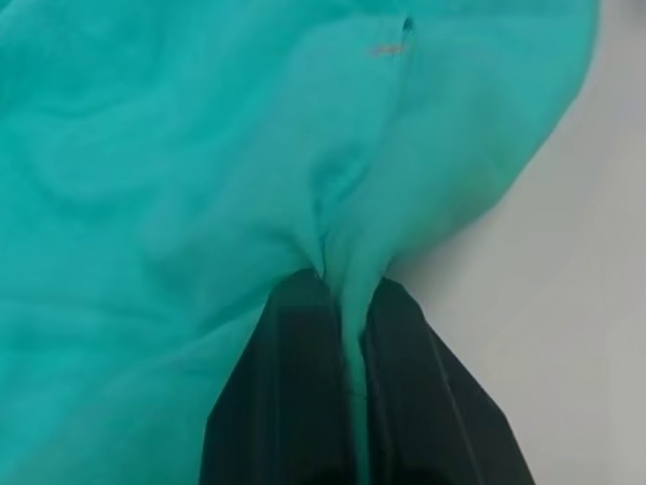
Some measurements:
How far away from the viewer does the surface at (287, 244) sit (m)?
approximately 0.102 metres
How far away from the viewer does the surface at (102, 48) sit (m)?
approximately 0.196 metres
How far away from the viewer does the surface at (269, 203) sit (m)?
approximately 0.107 metres
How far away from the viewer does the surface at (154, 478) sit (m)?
approximately 0.077 metres
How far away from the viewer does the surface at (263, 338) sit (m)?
approximately 0.073 metres
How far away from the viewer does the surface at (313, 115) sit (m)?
approximately 0.121 metres
